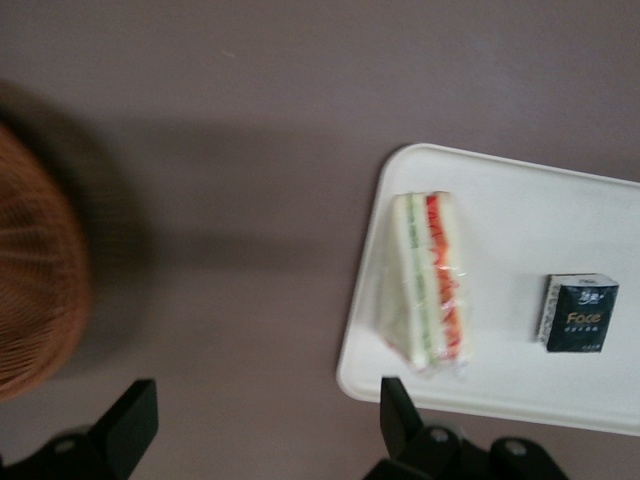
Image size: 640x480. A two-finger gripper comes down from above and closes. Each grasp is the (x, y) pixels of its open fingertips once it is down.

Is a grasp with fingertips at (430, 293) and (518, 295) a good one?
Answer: No

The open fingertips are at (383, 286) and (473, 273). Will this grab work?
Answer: Yes

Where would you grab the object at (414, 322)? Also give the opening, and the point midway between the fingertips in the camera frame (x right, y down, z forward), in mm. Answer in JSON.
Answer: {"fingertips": [[383, 284], [475, 278]], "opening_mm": 84, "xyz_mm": [97, 33, 353]}

